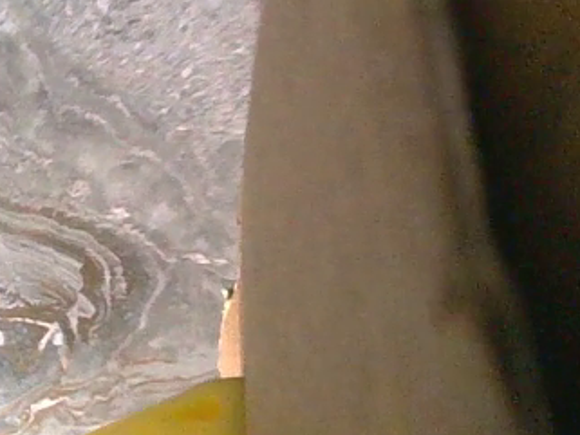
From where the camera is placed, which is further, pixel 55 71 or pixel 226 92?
pixel 226 92

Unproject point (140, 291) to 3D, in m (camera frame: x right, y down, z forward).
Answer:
(-0.049, 0.024, 0.231)

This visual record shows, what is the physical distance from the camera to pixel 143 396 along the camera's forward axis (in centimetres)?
24.3

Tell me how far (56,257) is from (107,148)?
36 mm

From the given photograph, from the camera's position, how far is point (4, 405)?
21.7cm

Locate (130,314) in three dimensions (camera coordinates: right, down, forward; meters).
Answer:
(-0.052, 0.031, 0.232)

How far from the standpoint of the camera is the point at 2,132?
0.193 meters

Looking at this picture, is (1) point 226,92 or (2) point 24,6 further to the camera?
(1) point 226,92

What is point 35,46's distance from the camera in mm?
191

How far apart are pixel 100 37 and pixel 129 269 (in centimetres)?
7.4

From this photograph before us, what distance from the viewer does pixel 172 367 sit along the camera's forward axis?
0.809 feet

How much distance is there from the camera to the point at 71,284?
0.713 feet

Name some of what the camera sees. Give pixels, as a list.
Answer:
- upright cardboard wall [362, 260]

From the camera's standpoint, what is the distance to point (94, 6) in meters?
0.196

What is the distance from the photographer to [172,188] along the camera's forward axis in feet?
0.744

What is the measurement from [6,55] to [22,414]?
0.111 metres

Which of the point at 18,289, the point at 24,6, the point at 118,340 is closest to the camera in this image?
the point at 24,6

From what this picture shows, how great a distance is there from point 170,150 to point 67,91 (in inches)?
1.51
